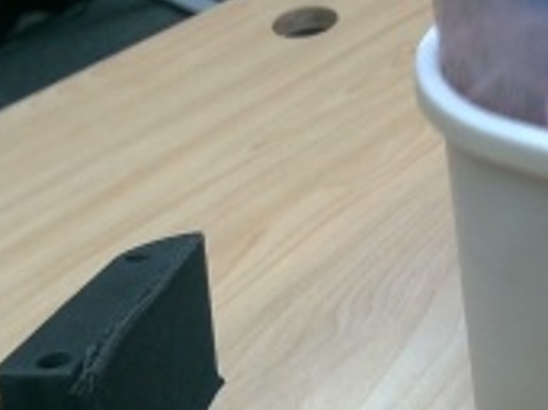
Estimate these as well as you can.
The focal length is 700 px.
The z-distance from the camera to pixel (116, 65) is 546 millimeters.
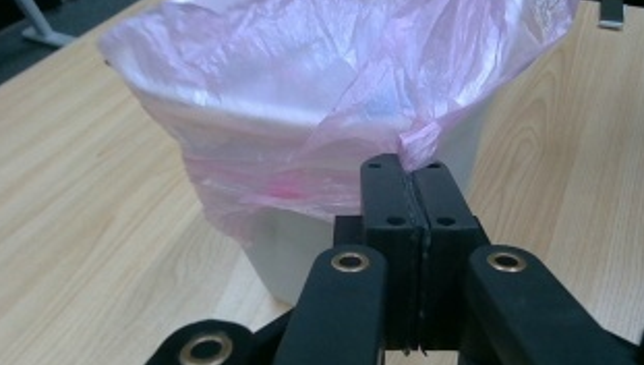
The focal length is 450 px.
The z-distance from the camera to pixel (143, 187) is 343 millimeters.
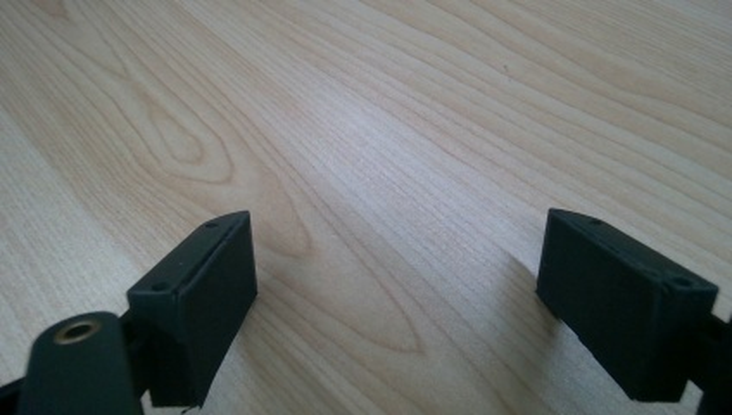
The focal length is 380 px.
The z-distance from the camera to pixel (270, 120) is 131 millimeters.
